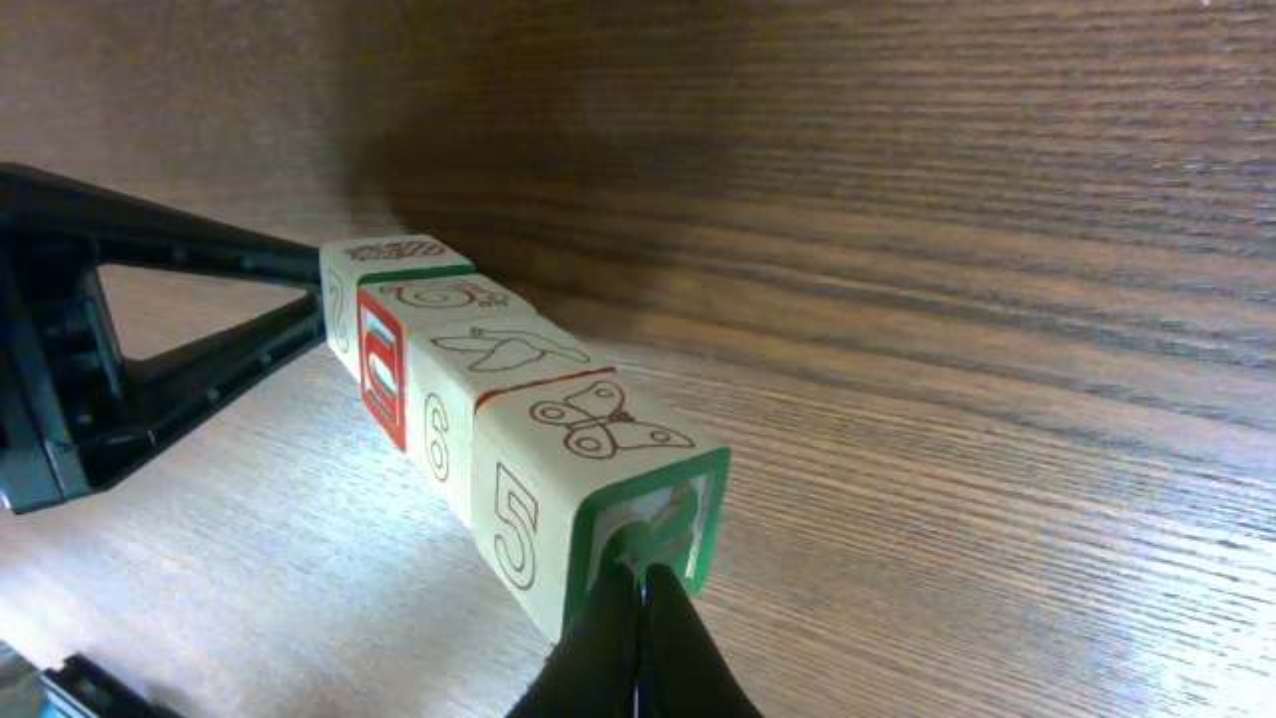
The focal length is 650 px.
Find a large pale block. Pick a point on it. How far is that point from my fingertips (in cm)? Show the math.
Where the fingertips would meet: pixel (630, 594), depth: about 9.5 cm
Large pale block: pixel (601, 471), depth: about 9.2 cm
Forward = object depth - fingertip depth = 9.2 - 9.5 = -0.3 cm
Right of the fingertips: about -0.4 cm
Down from the fingertips: about -1.9 cm
Total distance = sqrt(forward^2 + right^2 + down^2) = sqrt((-0.3)^2 + (-0.4)^2 + (-1.9)^2) = 2.0 cm
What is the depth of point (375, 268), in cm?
15.3
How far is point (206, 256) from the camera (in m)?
0.15
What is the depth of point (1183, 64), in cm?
10.0
